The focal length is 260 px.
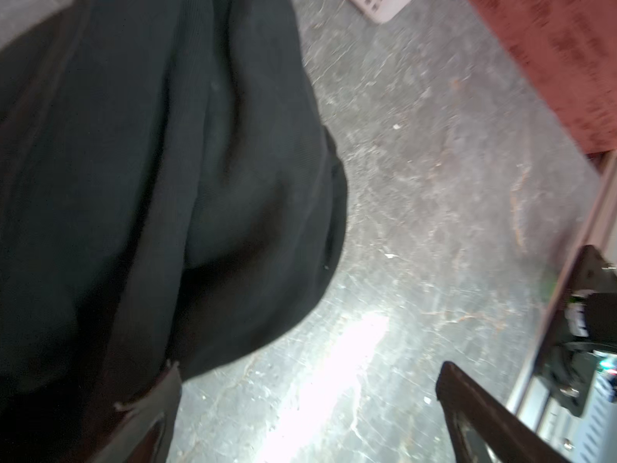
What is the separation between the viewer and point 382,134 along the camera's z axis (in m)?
0.29

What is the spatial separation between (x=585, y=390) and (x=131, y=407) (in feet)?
1.43

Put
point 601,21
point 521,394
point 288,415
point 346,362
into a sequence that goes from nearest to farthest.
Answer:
point 288,415 → point 346,362 → point 521,394 → point 601,21

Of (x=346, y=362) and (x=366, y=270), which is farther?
(x=366, y=270)

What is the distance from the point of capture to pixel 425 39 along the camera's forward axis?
0.34m

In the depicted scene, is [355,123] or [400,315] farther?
[355,123]

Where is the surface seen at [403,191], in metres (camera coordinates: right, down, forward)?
(0.103, -0.040, 0.280)

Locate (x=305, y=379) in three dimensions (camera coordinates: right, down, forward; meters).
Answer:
(-0.002, 0.111, 0.210)

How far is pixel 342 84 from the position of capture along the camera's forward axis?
283 millimetres

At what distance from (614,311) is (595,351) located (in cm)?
4.4

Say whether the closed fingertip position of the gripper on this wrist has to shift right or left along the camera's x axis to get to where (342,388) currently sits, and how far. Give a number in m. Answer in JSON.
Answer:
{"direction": "right", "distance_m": 0.029}

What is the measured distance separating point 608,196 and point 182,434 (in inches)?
24.34

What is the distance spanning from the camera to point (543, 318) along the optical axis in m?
0.31

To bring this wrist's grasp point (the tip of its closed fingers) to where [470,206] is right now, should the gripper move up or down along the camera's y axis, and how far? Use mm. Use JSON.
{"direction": "up", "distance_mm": 78}

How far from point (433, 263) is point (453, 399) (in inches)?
8.19

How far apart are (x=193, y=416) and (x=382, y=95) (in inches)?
13.15

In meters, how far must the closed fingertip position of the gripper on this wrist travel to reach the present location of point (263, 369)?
0.12

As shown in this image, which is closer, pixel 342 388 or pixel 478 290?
pixel 342 388

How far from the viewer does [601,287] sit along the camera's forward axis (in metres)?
0.34

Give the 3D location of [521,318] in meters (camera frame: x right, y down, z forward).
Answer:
(0.244, 0.093, 0.297)

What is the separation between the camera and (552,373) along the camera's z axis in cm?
28.0

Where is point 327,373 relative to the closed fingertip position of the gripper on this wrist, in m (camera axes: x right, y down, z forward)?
(0.016, 0.060, 0.122)

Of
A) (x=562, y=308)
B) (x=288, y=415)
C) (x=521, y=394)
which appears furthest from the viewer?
(x=562, y=308)

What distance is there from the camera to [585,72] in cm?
40.8

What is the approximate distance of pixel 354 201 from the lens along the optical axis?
0.26 metres

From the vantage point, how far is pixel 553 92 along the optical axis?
44.6 centimetres

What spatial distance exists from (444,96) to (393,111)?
9.0 centimetres
